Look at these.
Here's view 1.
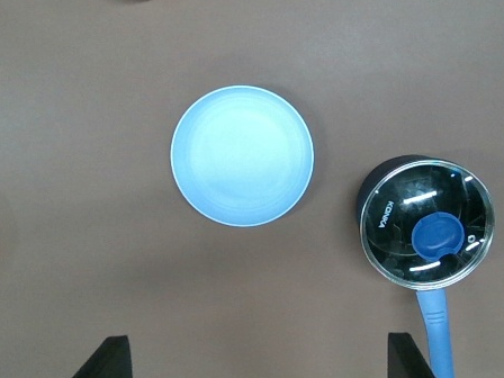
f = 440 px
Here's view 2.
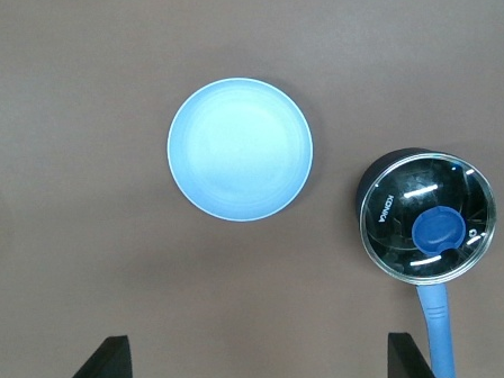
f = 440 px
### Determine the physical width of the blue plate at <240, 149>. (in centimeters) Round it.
20 cm

